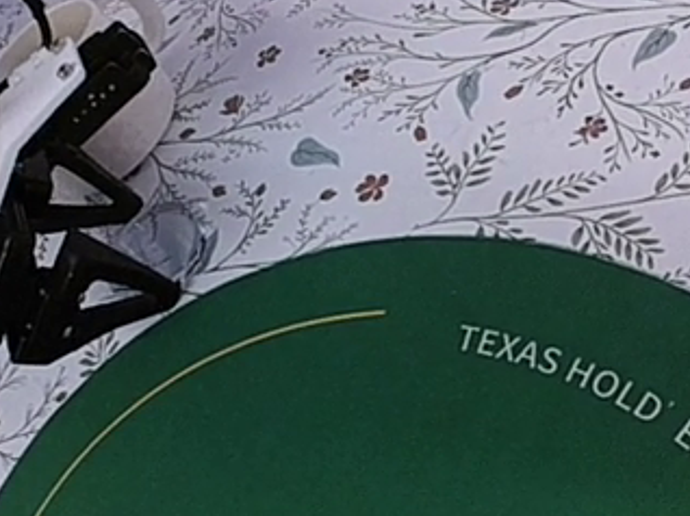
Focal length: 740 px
I need to know: is point (339, 139) over 30 cm from the camera?

yes

In the actual world, point (389, 109) is how far from point (430, 321)? Report lengths in cm. Reply in plain English.

The segment joining point (389, 109) and point (430, 321) has a length of 12.9 cm.

What's the distance to point (630, 139) from the camera position? Report lengths in cm. Reply in plain English.

Point (630, 139) sits 31.0 cm from the camera.

Depth of point (430, 321) from the viewer? Report lengths in cm. Reply in plain English.

The distance from the camera to point (430, 321) comes out to 30.2 cm.

How far away does point (35, 341) sit from the point where this was shot? Report lengths in cm. Reply in plain English.

In camera coordinates, point (35, 341) has a depth of 31.2 cm.

Order point (554, 135) and point (389, 109) by distance to the camera: which is closest? Reply in plain English.

Of point (554, 135) and point (389, 109), the camera is closer to point (554, 135).

